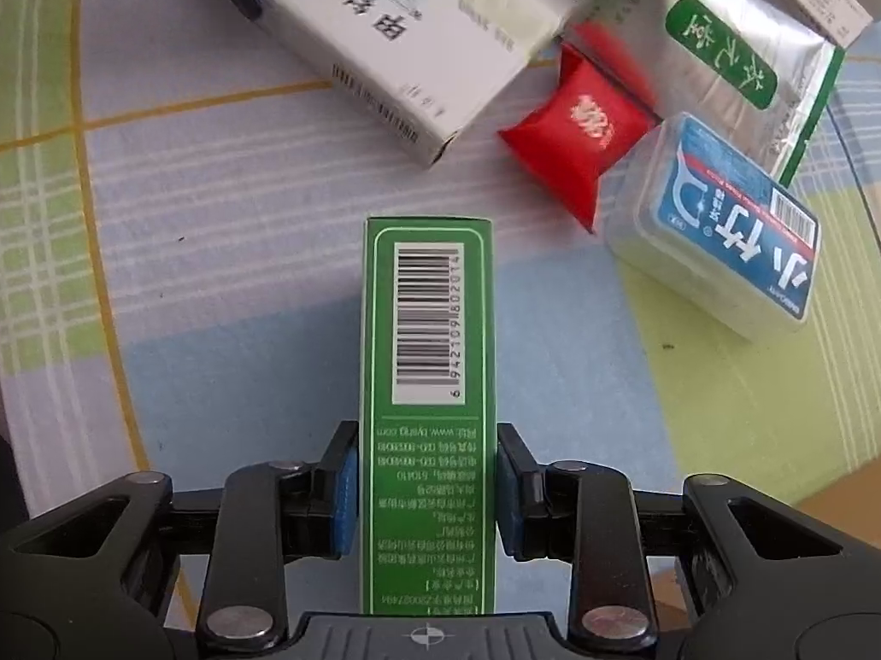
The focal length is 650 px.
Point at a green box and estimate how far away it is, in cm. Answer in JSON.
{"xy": [425, 455], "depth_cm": 11.7}
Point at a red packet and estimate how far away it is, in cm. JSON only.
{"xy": [582, 131], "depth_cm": 21.1}
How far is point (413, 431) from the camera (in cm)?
11.8
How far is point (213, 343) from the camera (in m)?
0.181
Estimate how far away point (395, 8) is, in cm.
20.0
